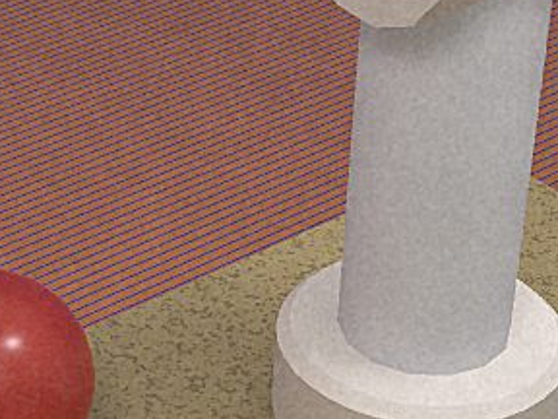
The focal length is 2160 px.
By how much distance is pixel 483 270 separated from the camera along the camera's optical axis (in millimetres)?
624

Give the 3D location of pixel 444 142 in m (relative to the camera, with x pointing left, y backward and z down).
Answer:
(-0.046, -0.597, -0.018)

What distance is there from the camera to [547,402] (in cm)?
64.4

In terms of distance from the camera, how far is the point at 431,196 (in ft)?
1.99

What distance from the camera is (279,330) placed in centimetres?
66.0

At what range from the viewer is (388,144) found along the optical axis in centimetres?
60.5

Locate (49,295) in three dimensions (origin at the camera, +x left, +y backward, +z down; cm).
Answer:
(6.7, -62.7, 2.5)

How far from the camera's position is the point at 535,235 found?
30.40 inches

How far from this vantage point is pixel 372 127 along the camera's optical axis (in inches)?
23.94

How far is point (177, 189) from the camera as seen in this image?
7.274 ft

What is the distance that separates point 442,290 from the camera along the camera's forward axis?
62.4 cm
